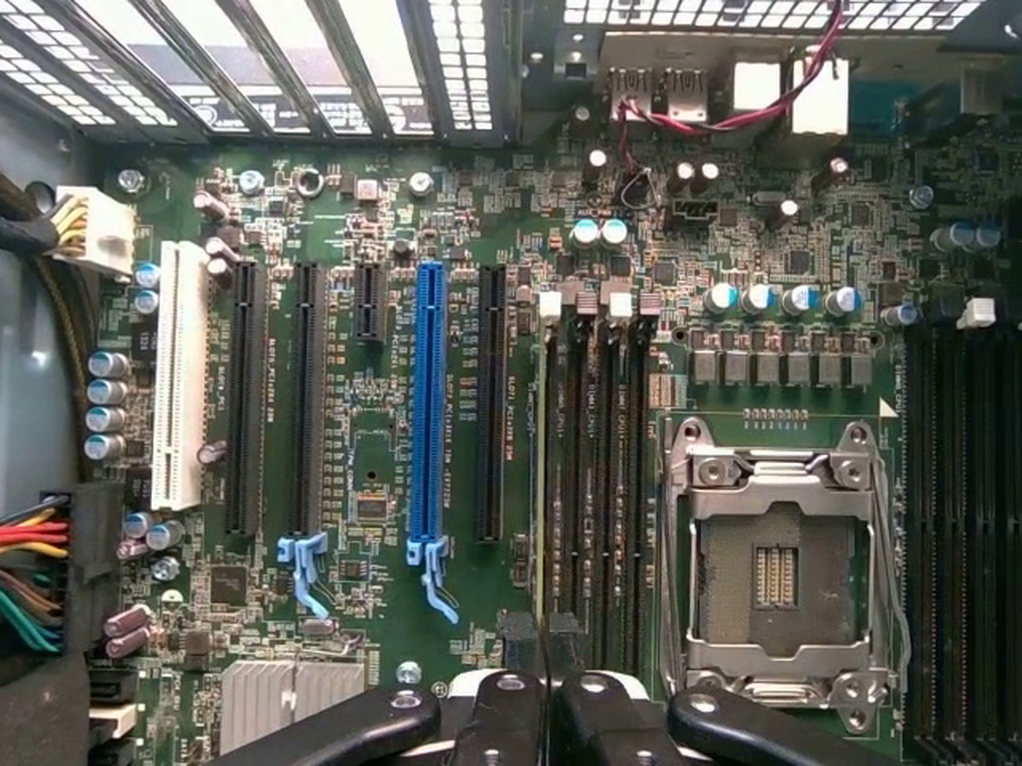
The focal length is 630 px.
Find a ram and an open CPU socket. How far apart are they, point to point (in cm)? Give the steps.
Ram: at (542, 461), depth ≈ 20.7 cm
Open CPU socket: at (775, 568), depth ≈ 20.7 cm
Gap in the image plane ≈ 8.5 cm
Depth gap = 20.7 - 20.7 = 0.0 cm
Distance = √(gap in the image plane² + depth gap²) = √(8.5² + 0.0²) = 8.5 cm
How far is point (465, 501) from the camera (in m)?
0.211
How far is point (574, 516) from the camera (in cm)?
20.9
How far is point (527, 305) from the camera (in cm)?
21.2
